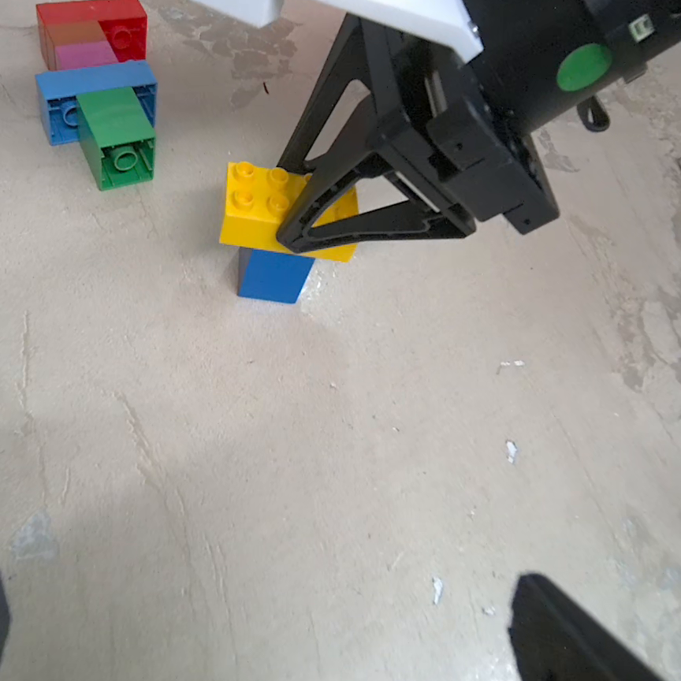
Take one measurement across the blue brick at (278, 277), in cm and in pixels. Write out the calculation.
Real span ≈ 3.4 cm
Edge pixels: (239, 272), (306, 281)
Span in the image = √((306 − 239)² + (281 − 272)²) = 68 px
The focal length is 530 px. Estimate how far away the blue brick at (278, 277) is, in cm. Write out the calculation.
Distance from the camera = focal length × real span ÷ span in the image = 530 × 3.4 ÷ 68 = 26.5 cm
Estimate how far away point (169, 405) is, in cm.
23.9
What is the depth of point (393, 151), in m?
0.179
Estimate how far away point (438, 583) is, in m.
0.225
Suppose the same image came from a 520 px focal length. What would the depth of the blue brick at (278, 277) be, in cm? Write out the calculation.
Distance from the camera = focal length × real span ÷ span in the image = 520 × 3.4 ÷ 68 = 26.0 cm
